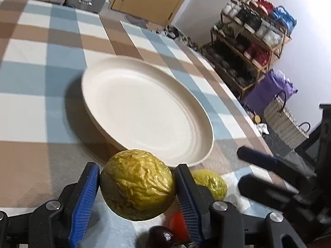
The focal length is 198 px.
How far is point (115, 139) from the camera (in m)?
0.218
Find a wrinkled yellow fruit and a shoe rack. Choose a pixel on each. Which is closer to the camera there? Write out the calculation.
Wrinkled yellow fruit: at (137, 185), depth: about 10.6 cm
Shoe rack: at (250, 44), depth: about 167.7 cm
Depths: 10.6 < 167.7
Closer: wrinkled yellow fruit
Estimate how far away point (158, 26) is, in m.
3.016
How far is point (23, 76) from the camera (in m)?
0.250
